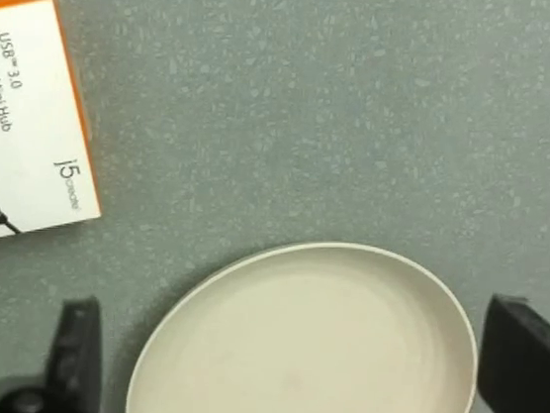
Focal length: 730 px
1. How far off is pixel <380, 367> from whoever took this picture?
Somewhere near 55.6 cm.
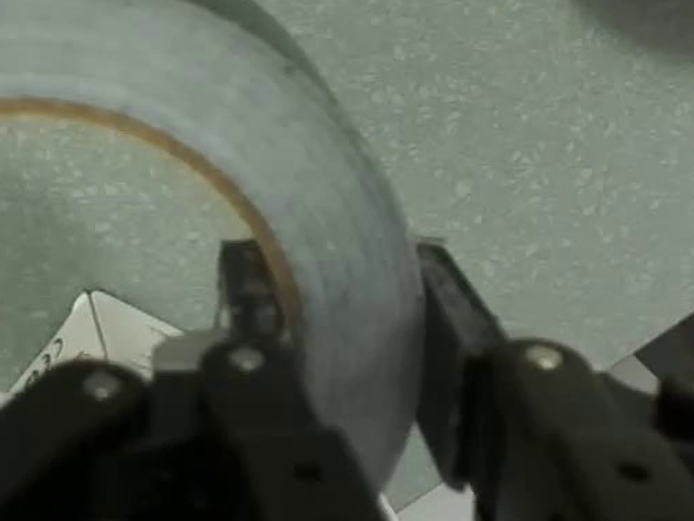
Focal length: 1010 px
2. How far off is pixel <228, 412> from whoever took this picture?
Somewhere near 11.4 cm.
